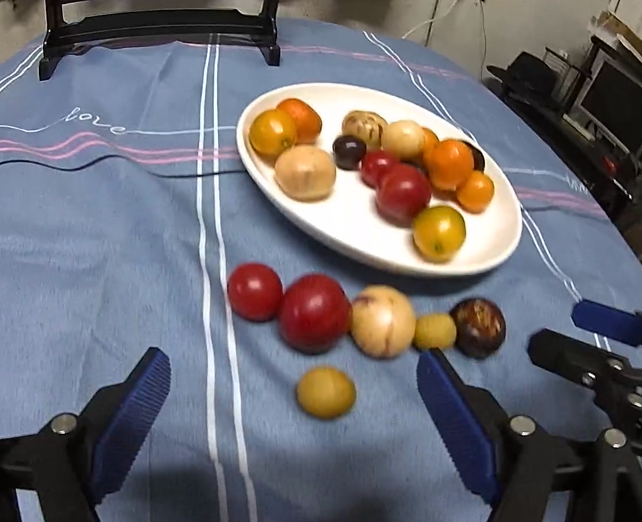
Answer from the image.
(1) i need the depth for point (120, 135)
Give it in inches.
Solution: 10.9 in.
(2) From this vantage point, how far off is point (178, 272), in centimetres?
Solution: 19.7 cm.
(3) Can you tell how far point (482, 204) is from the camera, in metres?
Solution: 0.297 m.
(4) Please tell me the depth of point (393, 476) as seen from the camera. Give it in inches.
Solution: 6.1 in.
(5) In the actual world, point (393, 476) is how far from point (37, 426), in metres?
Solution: 0.179 m.
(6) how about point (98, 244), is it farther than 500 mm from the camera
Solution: No.
